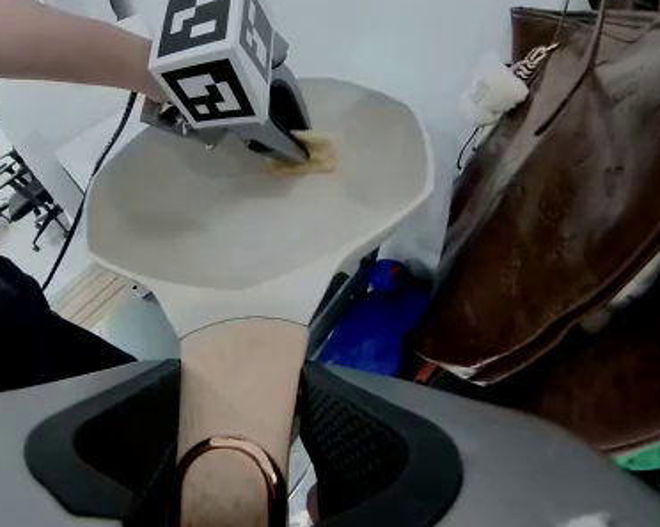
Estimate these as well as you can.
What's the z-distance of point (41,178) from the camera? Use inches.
15.8 inches
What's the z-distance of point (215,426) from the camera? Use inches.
2.9 inches
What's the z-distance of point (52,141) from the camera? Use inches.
15.3 inches
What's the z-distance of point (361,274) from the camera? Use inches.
27.0 inches
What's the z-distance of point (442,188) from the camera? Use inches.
18.9 inches
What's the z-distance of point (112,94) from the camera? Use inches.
18.7 inches
